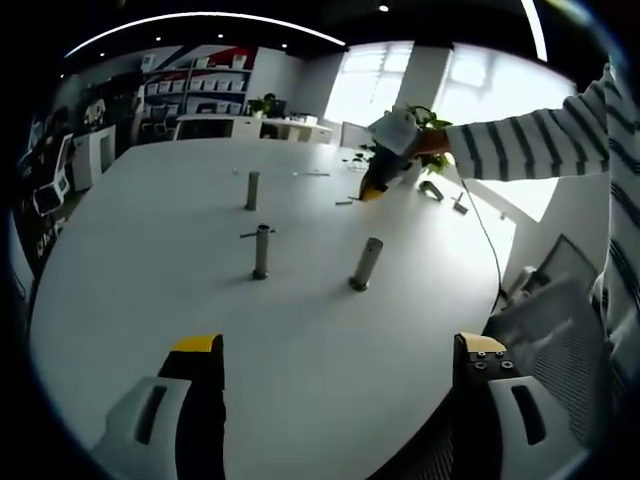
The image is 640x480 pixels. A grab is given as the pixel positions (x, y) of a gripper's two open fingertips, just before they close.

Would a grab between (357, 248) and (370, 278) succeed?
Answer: Yes

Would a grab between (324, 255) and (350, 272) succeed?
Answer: No

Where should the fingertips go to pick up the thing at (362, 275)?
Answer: [[353, 268], [380, 258]]

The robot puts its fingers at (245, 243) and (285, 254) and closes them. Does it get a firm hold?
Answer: Yes

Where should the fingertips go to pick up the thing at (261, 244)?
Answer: [[250, 246], [274, 257]]

